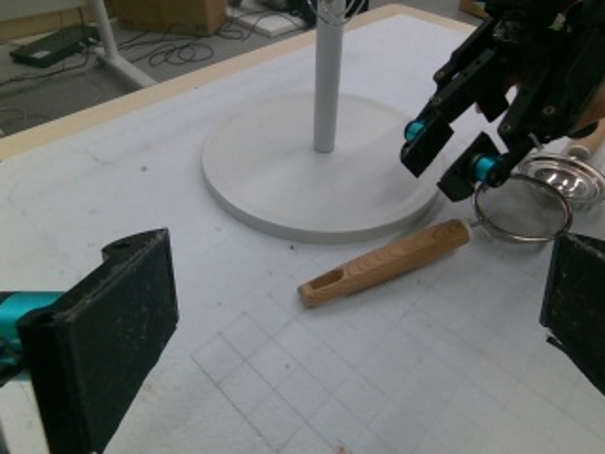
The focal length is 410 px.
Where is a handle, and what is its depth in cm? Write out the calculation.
Pixel: (413, 250)
Edge pixels: (301, 299), (468, 228)
Size in pixels = sqrt((468 - 301)^2 + (299 - 228)^2) = 181 px
Physical size ≈ 12.1 cm
Distance = focal length * physical size / size in pixels = 410 * 12.1 / 181 = 27.4 cm
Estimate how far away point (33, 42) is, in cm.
185.9
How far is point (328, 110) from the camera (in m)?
0.33
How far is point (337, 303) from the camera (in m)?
0.26
